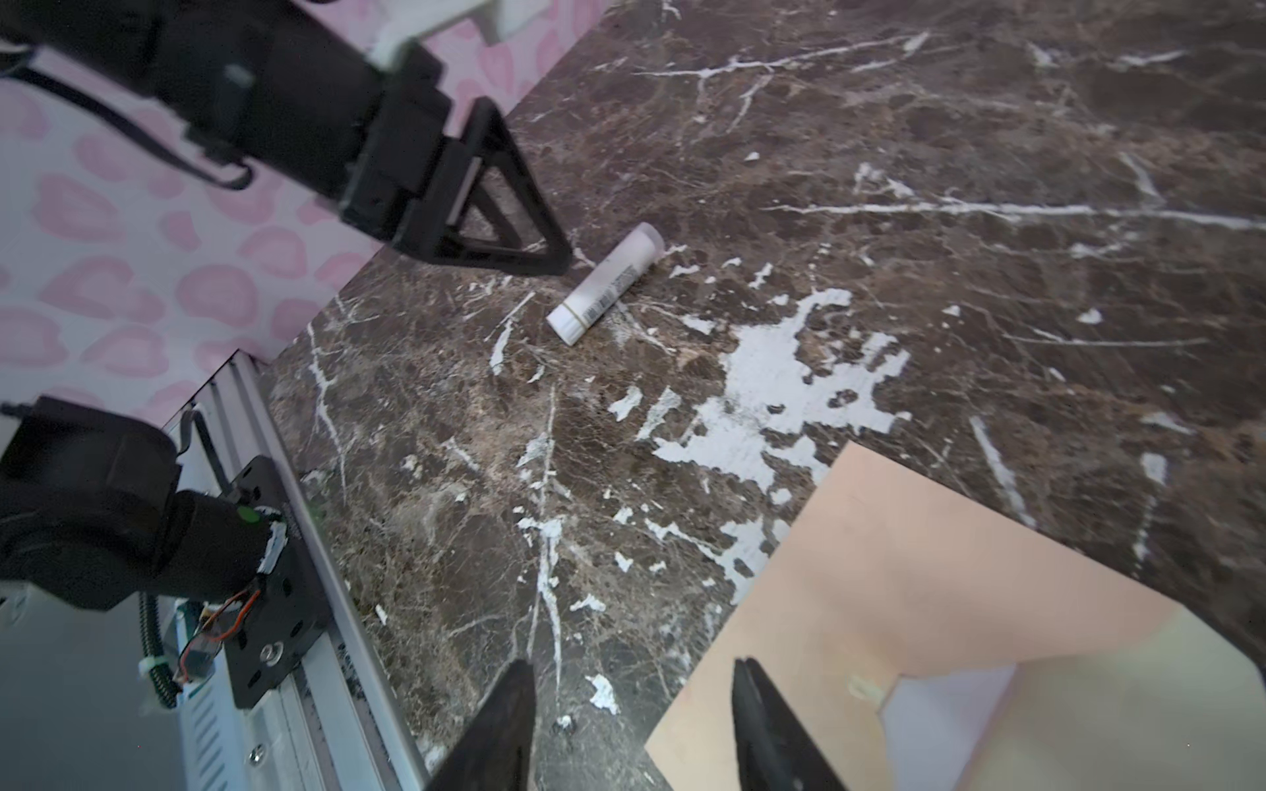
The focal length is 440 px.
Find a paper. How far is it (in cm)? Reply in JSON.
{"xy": [926, 590], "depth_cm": 17.7}
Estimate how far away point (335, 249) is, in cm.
56.2
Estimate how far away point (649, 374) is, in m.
0.284
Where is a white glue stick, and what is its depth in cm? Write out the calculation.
Location: (607, 284)
Opposite edges: (556, 334), (657, 232)
Size in the image = √((657 - 556)² + (334 - 232)²) = 144 px
Real size ≈ 9.9 cm
Distance from the camera = focal length × real size / size in the image = 440 × 9.9 / 144 = 30.2 cm
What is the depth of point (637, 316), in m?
0.312
